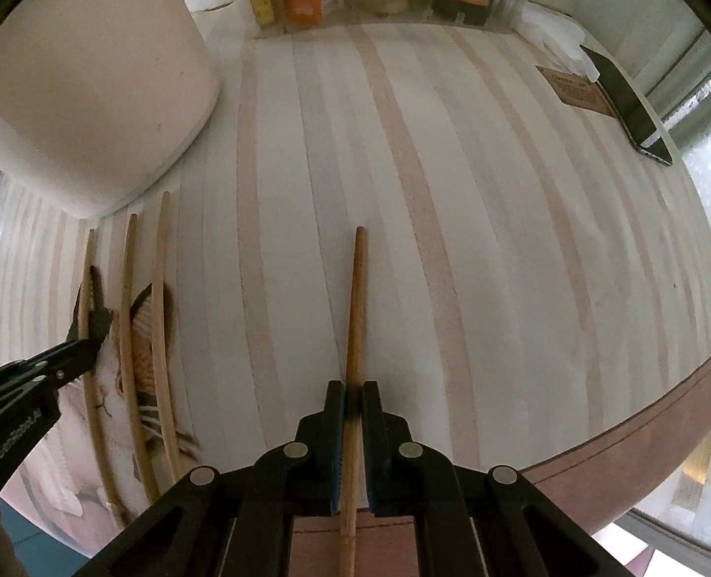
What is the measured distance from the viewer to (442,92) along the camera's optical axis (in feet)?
0.532

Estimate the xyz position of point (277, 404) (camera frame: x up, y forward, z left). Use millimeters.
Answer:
(-53, 127, 36)

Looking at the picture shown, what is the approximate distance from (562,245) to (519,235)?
3.0cm

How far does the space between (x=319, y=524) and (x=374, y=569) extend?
0.139 ft

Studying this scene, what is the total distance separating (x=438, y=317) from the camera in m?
0.134

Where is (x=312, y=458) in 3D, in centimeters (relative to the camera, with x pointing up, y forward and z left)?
(-4.4, 6.9, 1.1)

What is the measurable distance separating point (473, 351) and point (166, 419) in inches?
6.25

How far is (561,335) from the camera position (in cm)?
13.0

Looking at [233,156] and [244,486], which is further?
[233,156]

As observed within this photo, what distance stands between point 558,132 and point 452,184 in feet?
0.353

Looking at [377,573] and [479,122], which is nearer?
[377,573]

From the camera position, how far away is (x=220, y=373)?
131 mm

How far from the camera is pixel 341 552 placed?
4.20 inches

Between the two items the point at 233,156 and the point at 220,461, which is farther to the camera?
the point at 233,156

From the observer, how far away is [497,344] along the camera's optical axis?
0.428 feet

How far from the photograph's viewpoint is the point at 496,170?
0.489ft

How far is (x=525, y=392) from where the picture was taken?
0.125 m

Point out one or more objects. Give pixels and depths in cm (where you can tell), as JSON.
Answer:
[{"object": "desk", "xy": [453, 225], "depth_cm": 14.3}, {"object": "cream cup", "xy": [84, 87]}]
